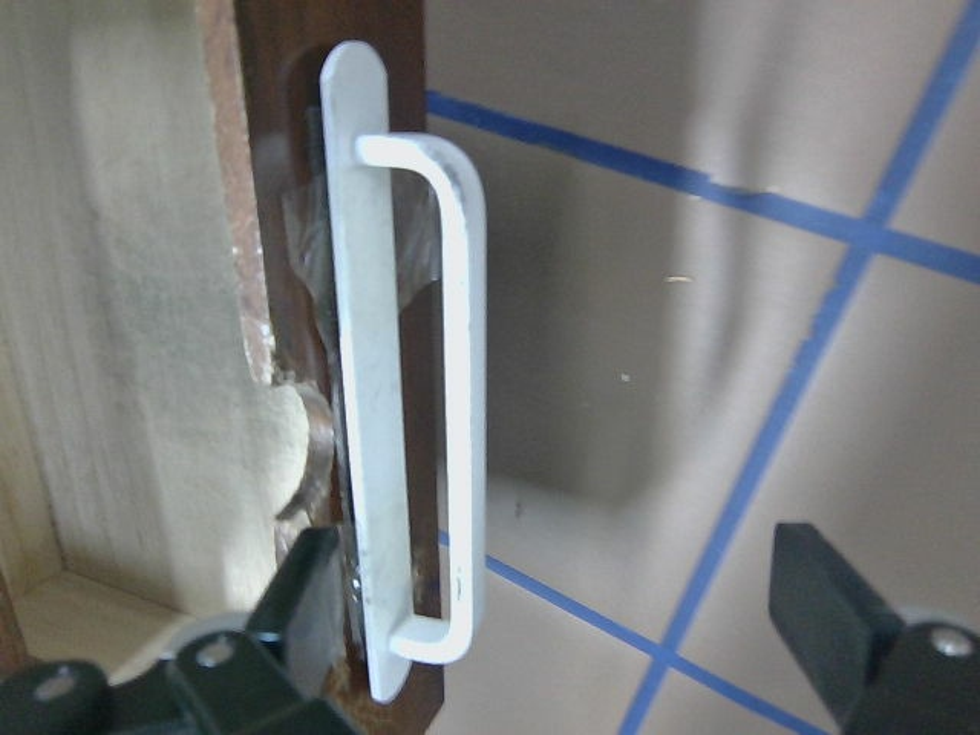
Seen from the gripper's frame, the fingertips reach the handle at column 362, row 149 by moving 4.5 cm left, 8.6 cm up and 2.7 cm forward.
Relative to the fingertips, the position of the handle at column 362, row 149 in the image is higher.
